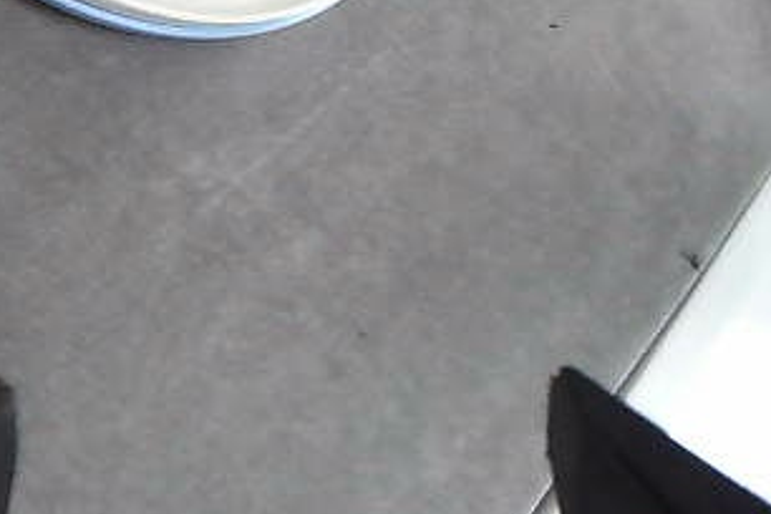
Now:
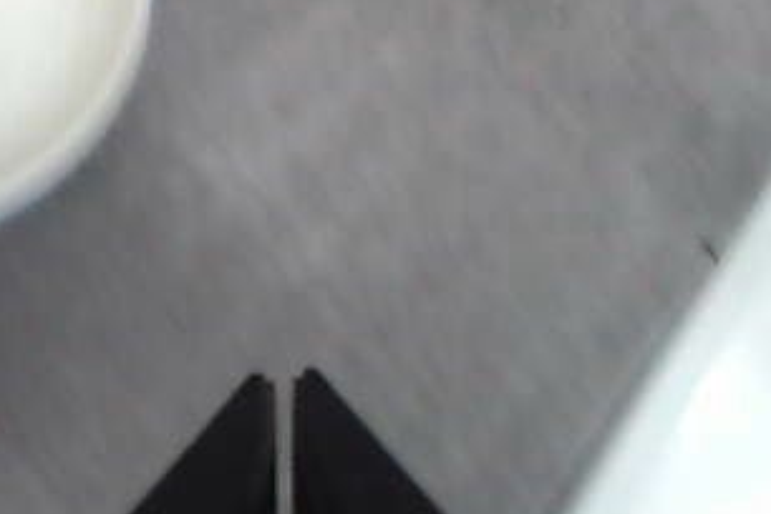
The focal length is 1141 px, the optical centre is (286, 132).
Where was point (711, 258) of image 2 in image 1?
[695, 271]
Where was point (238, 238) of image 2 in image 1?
[227, 243]
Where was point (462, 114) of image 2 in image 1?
[451, 125]
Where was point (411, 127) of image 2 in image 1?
[401, 136]
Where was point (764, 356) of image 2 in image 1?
[745, 370]
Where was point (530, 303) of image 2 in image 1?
[515, 313]
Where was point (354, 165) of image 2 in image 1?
[343, 173]
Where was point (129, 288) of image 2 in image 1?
[119, 291]
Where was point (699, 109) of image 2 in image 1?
[686, 124]
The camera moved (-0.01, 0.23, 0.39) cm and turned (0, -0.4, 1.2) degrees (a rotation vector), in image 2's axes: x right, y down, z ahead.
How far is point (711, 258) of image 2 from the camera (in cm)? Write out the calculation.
In image 1: (695, 271)
Lens distortion: small
Without the rotation = (695, 271) rotated by (0, 0.4, -1.2) degrees = (707, 263)
Parallax in y = 263 − 258 = 5 px, too small to triangulate
Estimated depth ≈ 44.4 cm
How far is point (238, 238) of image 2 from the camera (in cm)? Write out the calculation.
In image 1: (227, 243)
Lens distortion: small
Without the rotation = (227, 243) rotated by (0, 0.4, -1.2) degrees = (237, 244)
Parallax in y = 244 − 238 = 6 px, too small to triangulate
Estimated depth ≈ 36.4 cm
